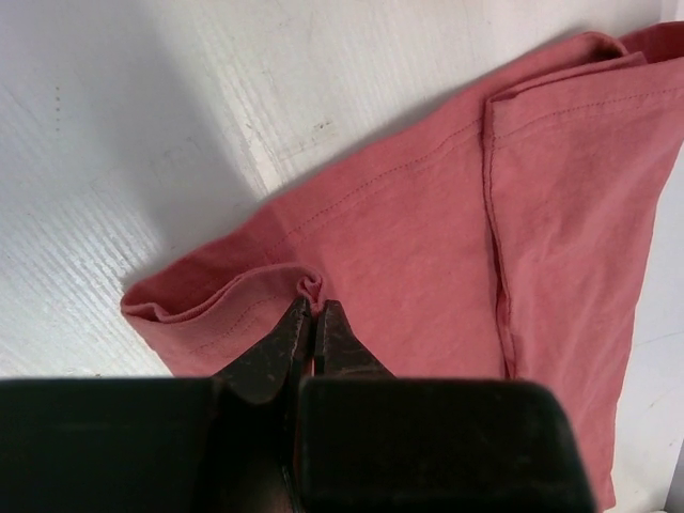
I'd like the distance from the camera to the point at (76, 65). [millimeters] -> 120
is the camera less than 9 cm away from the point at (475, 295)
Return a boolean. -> False
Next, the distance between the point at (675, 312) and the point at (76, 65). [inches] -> 16.7
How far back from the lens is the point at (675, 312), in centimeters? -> 33.6
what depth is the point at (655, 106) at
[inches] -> 7.3
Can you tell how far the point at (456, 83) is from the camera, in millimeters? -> 169
